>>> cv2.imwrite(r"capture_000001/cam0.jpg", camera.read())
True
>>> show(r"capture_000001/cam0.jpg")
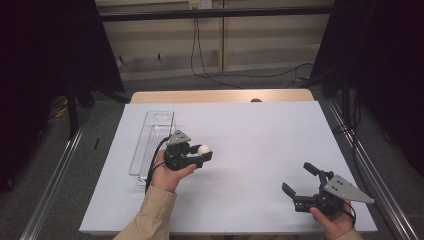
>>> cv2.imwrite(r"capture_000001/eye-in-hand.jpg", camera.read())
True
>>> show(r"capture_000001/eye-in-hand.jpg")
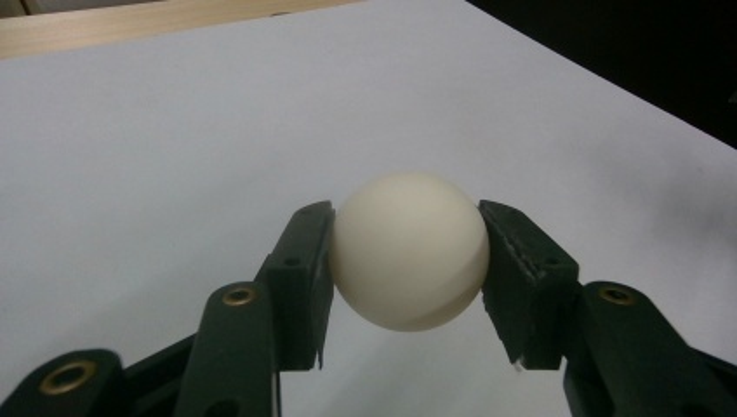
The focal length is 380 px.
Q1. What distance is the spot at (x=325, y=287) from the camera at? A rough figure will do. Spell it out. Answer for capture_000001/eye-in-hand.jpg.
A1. Nine centimetres

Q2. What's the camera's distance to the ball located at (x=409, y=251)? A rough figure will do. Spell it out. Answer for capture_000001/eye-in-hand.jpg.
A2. Seven centimetres

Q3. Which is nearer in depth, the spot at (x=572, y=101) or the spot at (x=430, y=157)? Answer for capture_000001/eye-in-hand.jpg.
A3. The spot at (x=430, y=157)

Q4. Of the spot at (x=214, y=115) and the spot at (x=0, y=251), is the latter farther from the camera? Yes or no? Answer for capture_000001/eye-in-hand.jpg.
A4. No

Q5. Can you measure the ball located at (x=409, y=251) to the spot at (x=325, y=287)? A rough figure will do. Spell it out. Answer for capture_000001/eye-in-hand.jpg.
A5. Three centimetres

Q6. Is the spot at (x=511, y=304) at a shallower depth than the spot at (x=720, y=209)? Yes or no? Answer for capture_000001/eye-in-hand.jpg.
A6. Yes

